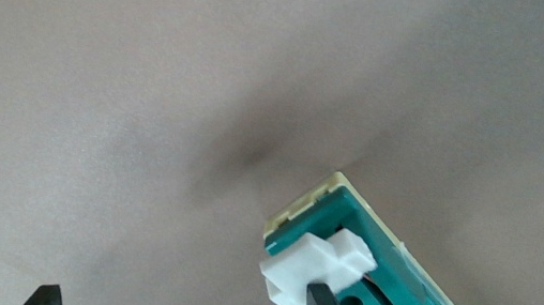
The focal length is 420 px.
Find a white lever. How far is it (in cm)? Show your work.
Location: (311, 272)
Opposite edges: (268, 293), (362, 240)
Size in the image = √((362 - 268)² + (293 - 240)²) = 108 px
Physical size ≈ 4.1 cm
Distance from the camera = focal length · physical size / size in the image = 420 · 4.1 / 108 = 15.9 cm
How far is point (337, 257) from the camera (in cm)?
14.8
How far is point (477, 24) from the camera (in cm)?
16.1
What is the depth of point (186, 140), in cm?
19.8
